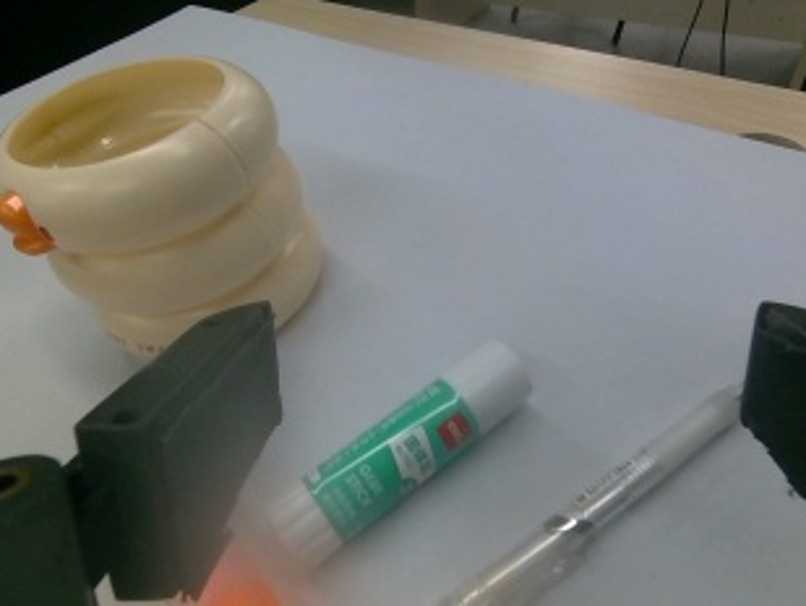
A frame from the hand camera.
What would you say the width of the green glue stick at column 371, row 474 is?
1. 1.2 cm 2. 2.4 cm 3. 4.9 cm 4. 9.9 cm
2.
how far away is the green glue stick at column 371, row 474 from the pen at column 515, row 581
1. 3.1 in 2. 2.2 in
2.
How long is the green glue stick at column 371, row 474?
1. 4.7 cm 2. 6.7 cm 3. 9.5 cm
3.
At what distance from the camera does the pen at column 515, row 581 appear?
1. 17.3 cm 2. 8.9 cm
1.
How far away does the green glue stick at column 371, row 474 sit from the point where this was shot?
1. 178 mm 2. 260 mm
1.
